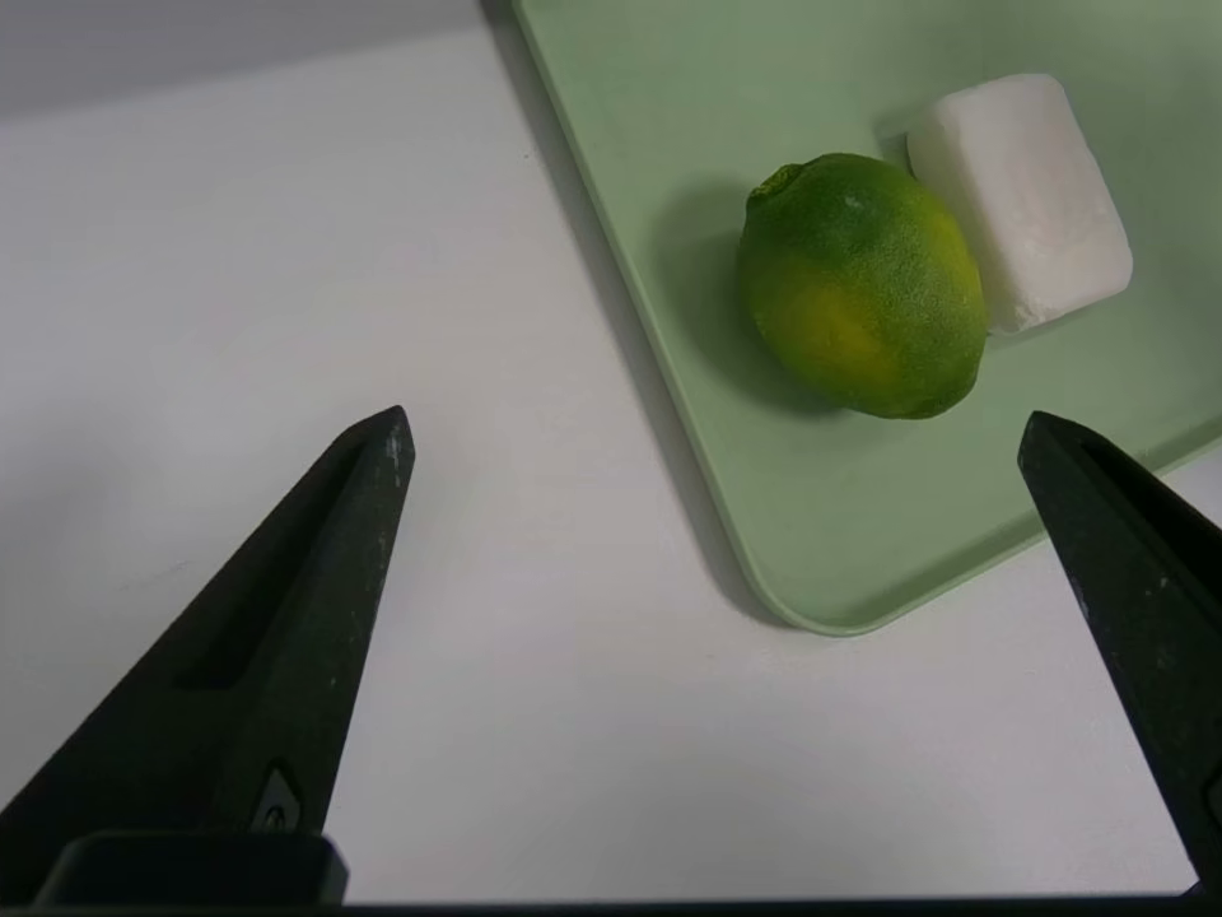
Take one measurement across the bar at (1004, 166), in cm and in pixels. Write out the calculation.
Real size ≈ 8.5 cm
Edges: (970, 88), (1069, 312)
Apparent size = √((1069 - 970)² + (312 - 88)²) = 245 px
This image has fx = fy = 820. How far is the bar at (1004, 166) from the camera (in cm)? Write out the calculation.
Depth = focal length · real size / apparent size = 820 · 8.5 / 245 = 28.4 cm
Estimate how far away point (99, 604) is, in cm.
20.8
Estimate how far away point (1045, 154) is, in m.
0.29
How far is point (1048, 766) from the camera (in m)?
0.28
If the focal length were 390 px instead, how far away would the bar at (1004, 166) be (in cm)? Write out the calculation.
Depth = focal length · real size / apparent size = 390 · 8.5 / 245 = 13.5 cm
